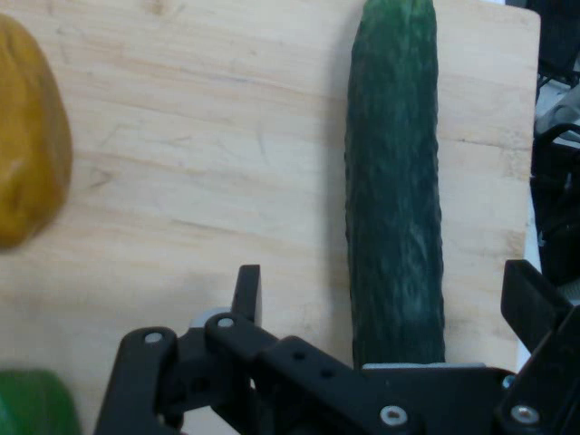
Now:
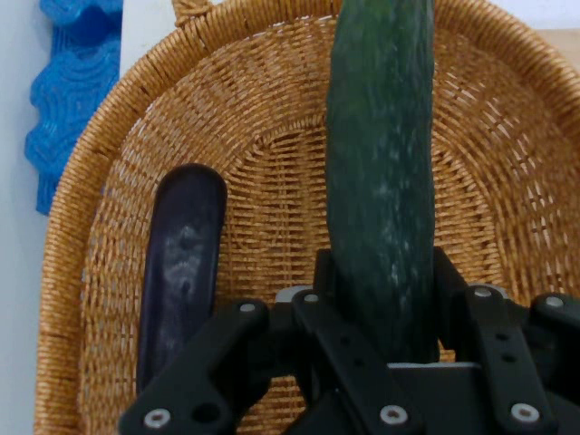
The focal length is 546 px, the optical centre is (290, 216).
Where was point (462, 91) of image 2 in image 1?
out of view
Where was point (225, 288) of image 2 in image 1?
out of view
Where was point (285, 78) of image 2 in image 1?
out of view
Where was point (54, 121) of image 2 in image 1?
out of view
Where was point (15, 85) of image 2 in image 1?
out of view
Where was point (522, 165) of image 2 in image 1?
out of view
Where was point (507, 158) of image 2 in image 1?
out of view
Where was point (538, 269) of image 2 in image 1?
out of view
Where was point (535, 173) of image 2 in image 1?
out of view
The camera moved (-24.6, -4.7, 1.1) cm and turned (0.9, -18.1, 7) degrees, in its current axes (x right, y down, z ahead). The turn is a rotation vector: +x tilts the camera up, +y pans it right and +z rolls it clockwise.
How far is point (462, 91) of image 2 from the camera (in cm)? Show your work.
Match in image 1: out of view, so can't triangulate
Depth ≈ 28.9 cm
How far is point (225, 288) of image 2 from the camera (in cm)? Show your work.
Match in image 1: out of view, so can't triangulate
Depth ≈ 30.8 cm
